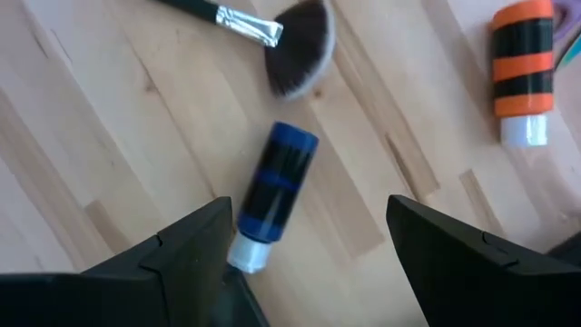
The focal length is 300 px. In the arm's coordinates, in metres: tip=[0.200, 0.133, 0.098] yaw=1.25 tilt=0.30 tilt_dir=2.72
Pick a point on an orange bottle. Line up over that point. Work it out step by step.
Orange bottle: pixel (522, 73)
Where the gripper would land: (301, 181)
Error right in the image ≈ 0.153 m
Error up in the image ≈ 0.073 m
Image right, in the arm's axes = (cos(yaw), sin(yaw)) = (cos(1.25), sin(1.25)) = (0.315, 0.949)
Image up, in the arm's axes = (-sin(yaw), cos(yaw)) = (-0.949, 0.315)
Move = error right · image right + error up · image up = 0.153 · (0.315, 0.949) + 0.073 · (-0.949, 0.315) = (-0.021, 0.168) m
Goal = tip + move = (0.200, 0.133) + (-0.021, 0.168) = (0.179, 0.301) m
Length of the move = √((-0.021)² + 0.168²) = 0.169 m
Lined up before moving (within 0.02 m)? 0.169 ≥ 0.02, so no
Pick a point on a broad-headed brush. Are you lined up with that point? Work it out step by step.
Broad-headed brush: pixel (295, 47)
Where the gripper would land: (301, 181)
Error right in the image ≈ -0.003 m
Error up in the image ≈ 0.092 m
Image right, in the arm's axes = (cos(yaw), sin(yaw)) = (cos(1.25), sin(1.25)) = (0.315, 0.949)
Image up, in the arm's axes = (-sin(yaw), cos(yaw)) = (-0.949, 0.315)
Move = error right · image right + error up · image up = -0.003 · (0.315, 0.949) + 0.092 · (-0.949, 0.315) = (-0.088, 0.026) m
Goal = tip + move = (0.200, 0.133) + (-0.088, 0.026) = (0.112, 0.159) m
Length of the move = √((-0.088)² + 0.026²) = 0.092 m
Lined up (within 0.02 m)? 0.092 ≥ 0.02, so no
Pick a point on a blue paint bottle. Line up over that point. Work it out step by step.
Blue paint bottle: pixel (274, 193)
Where the gripper would land: (301, 181)
Error right in the image ≈ -0.017 m
Error up in the image ≈ -0.007 m
Image right, in the arm's axes = (cos(yaw), sin(yaw)) = (cos(1.25), sin(1.25)) = (0.315, 0.949)
Image up, in the arm's axes = (-sin(yaw), cos(yaw)) = (-0.949, 0.315)
Move = error right · image right + error up · image up = -0.017 · (0.315, 0.949) + (-0.007) · (-0.949, 0.315) = (0.001, -0.018) m
Goal = tip + move = (0.200, 0.133) + (0.001, -0.018) = (0.201, 0.115) m
Length of the move = √(0.001² + (-0.018)²) = 0.018 m
Lined up before moving (within 0.02 m)? 0.018 < 0.02, so yes
